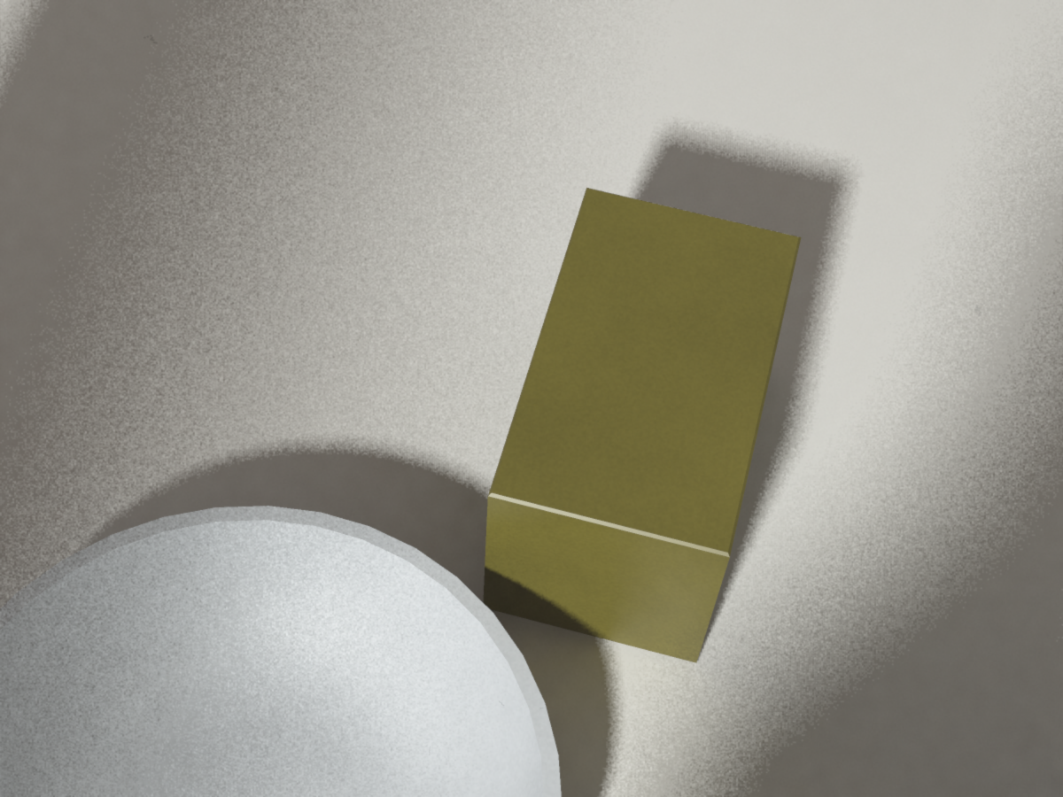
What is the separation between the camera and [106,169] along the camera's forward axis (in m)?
0.39

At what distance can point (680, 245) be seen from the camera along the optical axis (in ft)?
1.06

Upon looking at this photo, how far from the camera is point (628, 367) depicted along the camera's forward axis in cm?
30.7

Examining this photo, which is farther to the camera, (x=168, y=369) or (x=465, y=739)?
(x=168, y=369)

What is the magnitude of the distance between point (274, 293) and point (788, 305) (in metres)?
0.11

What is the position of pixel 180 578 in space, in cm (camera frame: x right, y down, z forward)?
(-6.6, 3.4, 31.3)

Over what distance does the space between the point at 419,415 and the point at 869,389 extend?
0.10 meters

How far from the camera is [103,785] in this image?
30.3 centimetres

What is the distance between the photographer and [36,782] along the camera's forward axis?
299 mm

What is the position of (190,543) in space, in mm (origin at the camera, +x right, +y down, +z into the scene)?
(-63, 27, 310)

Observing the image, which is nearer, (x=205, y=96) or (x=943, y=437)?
(x=943, y=437)

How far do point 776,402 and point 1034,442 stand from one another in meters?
0.06

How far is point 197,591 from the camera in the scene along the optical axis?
314 millimetres

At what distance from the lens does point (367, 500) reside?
342mm

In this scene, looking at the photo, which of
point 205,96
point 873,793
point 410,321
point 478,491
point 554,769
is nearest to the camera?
point 554,769

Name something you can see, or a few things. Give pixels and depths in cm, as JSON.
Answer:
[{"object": "block", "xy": [638, 425], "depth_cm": 30.0}]

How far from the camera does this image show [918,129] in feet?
1.32

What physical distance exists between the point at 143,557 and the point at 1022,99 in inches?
9.47
